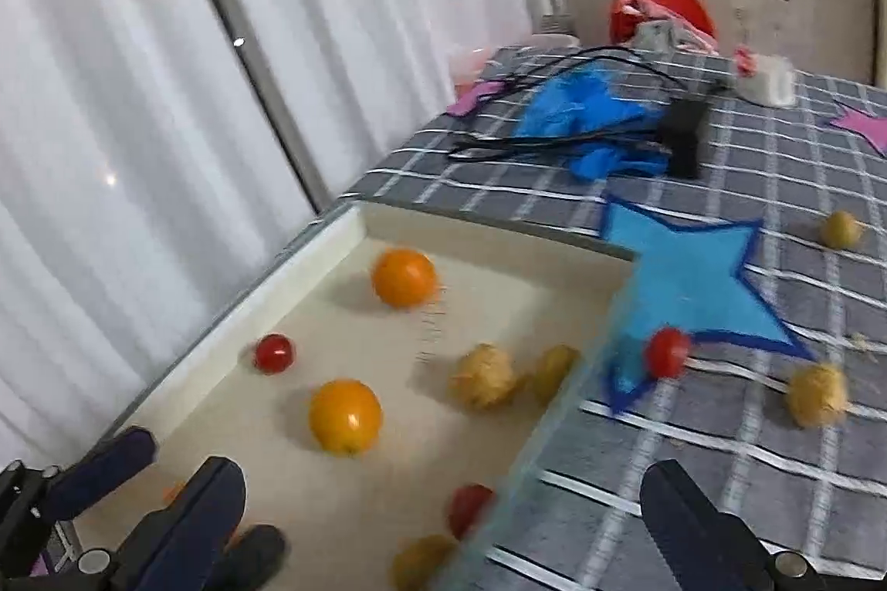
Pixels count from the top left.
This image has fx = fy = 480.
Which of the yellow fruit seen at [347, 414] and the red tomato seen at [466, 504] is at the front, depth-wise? The red tomato.
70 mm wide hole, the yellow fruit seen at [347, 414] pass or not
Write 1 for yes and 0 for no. 1
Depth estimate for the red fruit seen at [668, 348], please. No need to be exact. 187 mm.
